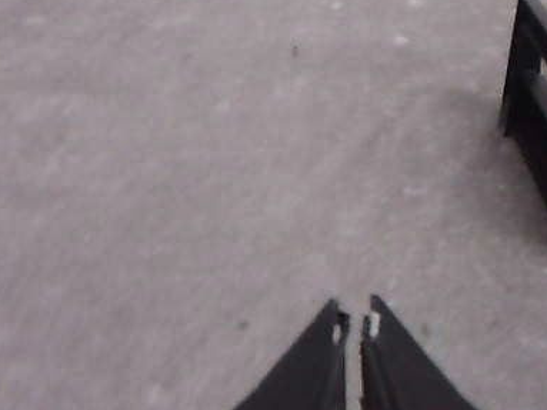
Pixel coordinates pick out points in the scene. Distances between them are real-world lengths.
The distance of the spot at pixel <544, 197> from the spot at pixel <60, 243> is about 0.232 m.
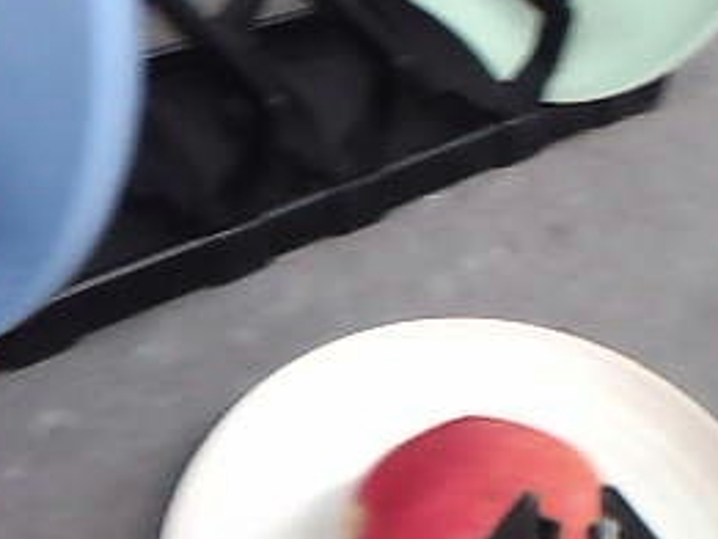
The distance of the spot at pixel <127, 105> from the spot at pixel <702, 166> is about 0.314 m.
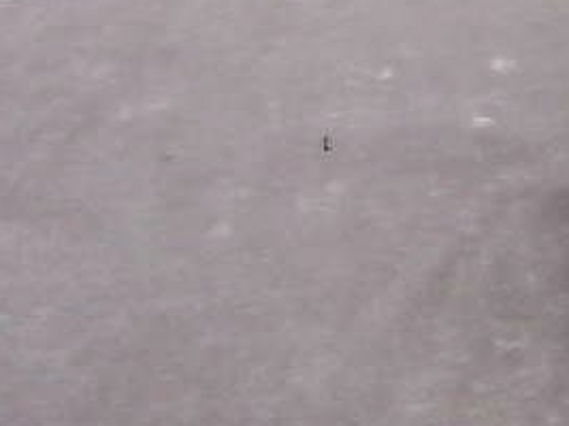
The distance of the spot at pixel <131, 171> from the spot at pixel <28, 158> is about 0.058 m.
